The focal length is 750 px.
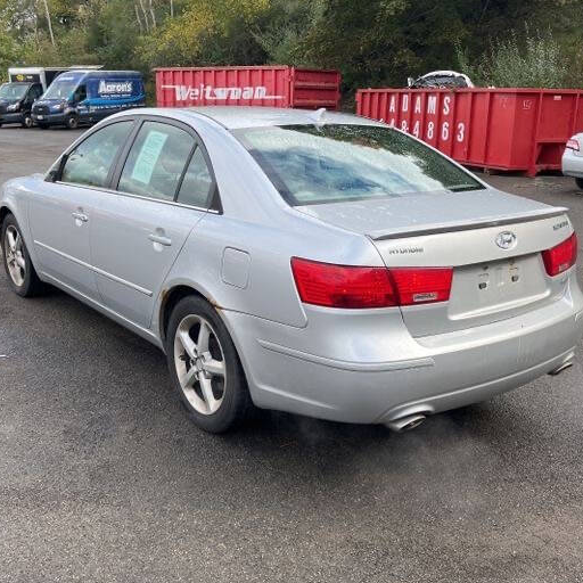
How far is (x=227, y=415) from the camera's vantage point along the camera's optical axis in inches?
139

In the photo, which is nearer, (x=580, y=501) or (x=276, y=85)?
(x=580, y=501)

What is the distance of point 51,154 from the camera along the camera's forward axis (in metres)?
21.0

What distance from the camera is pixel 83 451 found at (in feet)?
11.7

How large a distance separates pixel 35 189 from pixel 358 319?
10.7 ft

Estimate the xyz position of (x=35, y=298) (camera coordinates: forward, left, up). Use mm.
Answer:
(5932, 2015, -59)

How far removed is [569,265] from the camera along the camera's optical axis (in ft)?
12.0

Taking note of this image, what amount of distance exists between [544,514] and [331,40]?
27265 millimetres

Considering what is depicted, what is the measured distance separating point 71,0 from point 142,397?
7678cm

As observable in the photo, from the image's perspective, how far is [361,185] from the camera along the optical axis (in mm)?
3686

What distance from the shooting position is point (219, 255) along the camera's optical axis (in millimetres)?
3414

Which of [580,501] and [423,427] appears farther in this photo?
[423,427]

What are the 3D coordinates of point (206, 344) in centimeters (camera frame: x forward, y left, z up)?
(363, 41, -26)

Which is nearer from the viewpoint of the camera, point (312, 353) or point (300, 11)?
point (312, 353)

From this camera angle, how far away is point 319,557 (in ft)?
9.16

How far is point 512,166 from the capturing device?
14307 millimetres

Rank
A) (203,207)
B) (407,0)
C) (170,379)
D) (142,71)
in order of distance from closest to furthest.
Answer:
(203,207)
(170,379)
(407,0)
(142,71)

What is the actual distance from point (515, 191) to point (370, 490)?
10.6 metres

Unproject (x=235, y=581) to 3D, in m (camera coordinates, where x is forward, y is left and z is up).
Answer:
(2.65, 0.20, -1.02)

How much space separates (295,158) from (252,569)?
1.96 meters

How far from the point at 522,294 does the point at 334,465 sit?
1.15m

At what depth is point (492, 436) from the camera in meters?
3.75

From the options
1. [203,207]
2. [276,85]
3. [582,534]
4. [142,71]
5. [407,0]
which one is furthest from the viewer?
[142,71]
